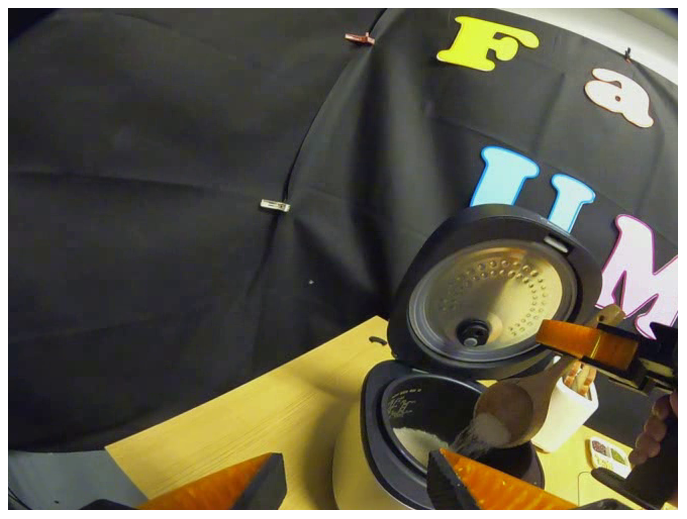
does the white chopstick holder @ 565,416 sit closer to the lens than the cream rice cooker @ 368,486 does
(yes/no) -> no
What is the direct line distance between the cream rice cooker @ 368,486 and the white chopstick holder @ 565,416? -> 48.8 cm
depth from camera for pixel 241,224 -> 88.2 cm
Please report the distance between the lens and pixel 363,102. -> 94.3 cm
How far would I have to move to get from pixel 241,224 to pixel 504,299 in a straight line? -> 73.5 cm
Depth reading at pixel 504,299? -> 34.4 cm
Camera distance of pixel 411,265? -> 33.8 cm
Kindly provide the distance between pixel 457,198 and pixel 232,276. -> 69.1 cm
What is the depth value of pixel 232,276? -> 92.3 cm
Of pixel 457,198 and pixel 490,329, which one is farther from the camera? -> pixel 457,198
